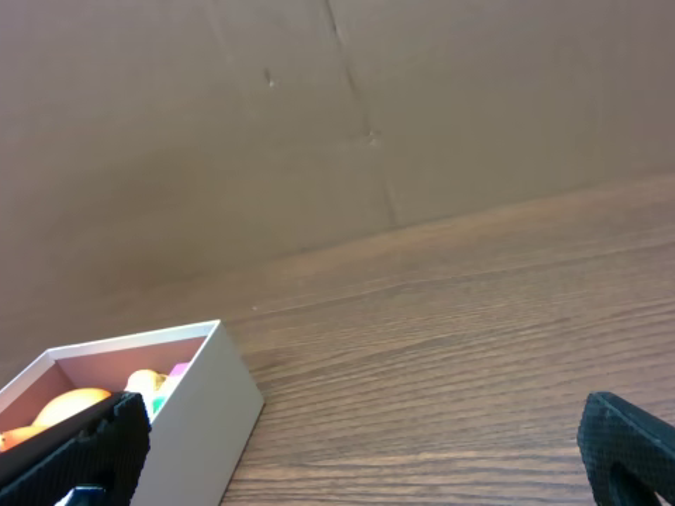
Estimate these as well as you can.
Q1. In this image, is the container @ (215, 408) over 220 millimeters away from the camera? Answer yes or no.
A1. Yes.

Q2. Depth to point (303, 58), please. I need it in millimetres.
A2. ~548 millimeters.

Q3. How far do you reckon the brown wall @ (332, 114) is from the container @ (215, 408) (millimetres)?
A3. ~383 millimeters.

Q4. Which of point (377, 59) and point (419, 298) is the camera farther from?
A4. Point (377, 59).

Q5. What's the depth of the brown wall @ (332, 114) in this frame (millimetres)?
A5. ~575 millimeters.

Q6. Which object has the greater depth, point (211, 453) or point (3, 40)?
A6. Point (3, 40).

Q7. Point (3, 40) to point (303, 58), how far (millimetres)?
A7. ~400 millimeters.

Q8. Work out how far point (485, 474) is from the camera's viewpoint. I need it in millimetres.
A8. ~272 millimeters.

